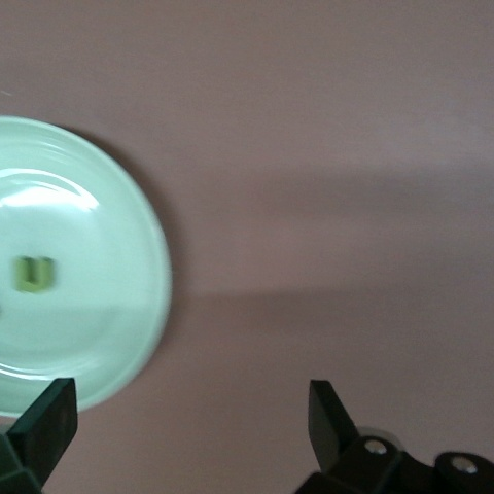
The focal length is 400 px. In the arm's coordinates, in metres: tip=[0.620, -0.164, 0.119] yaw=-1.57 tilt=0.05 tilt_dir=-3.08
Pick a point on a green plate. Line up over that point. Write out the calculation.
Green plate: pixel (91, 174)
Where the gripper would land: (202, 313)
Error right in the picture: about -0.070 m
Error up in the picture: about 0.098 m
Picture right, in the arm's axes = (cos(yaw), sin(yaw)) = (cos(-1.57), sin(-1.57)) = (0.001, -1.000)
Picture up, in the arm's axes = (-sin(yaw), cos(yaw)) = (1.000, 0.001)
Move = error right * picture right + error up * picture up = -0.070 * (0.001, -1.000) + 0.098 * (1.000, 0.001) = (0.098, 0.070) m
Target = tip + move = (0.620, -0.164) + (0.098, 0.070) = (0.718, -0.094) m
Length of the move = sqrt(0.098^2 + 0.070^2) = 0.120 m
Lined up to begin with (within 0.02 m)? 0.120 >= 0.02, so no
